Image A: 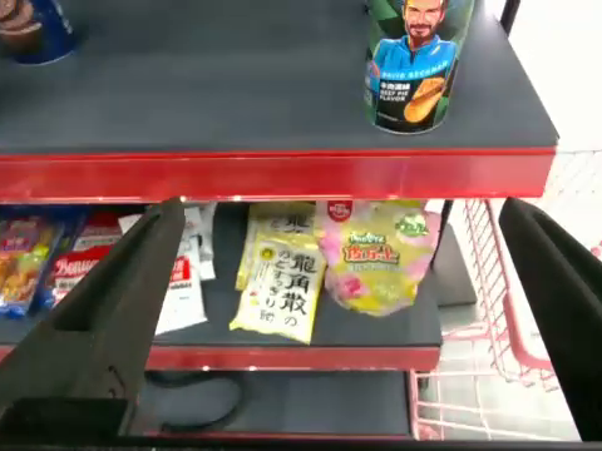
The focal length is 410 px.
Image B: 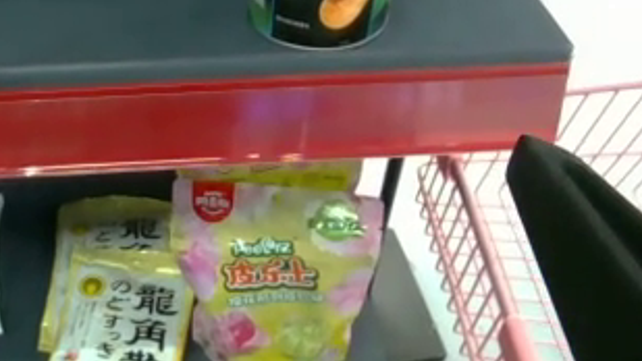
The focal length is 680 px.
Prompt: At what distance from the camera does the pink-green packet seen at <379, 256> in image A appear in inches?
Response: 23.3

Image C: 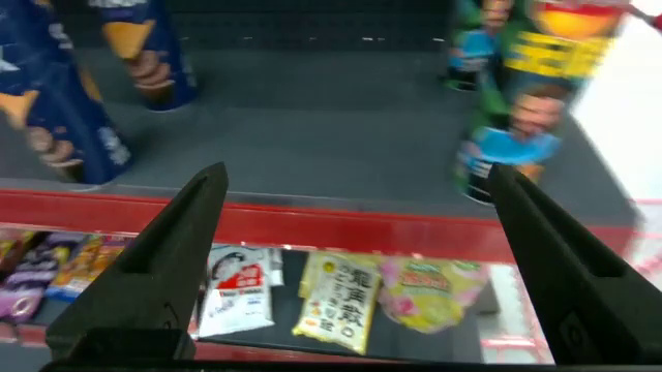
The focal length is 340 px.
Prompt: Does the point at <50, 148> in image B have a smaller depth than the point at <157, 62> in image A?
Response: Yes.

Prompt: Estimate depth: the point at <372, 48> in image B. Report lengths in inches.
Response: 12.4

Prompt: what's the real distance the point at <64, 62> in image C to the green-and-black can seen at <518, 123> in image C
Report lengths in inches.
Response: 13.0

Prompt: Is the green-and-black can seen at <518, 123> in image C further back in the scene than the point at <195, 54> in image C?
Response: No.

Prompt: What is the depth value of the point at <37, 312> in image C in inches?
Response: 25.9

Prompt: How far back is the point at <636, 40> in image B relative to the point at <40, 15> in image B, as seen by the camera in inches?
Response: 71.0

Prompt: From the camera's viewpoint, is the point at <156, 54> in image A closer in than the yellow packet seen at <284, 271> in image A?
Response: Yes.

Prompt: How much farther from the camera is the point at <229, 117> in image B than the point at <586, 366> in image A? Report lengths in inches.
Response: 8.5

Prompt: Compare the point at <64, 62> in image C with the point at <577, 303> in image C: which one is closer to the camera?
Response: point at <577, 303> in image C

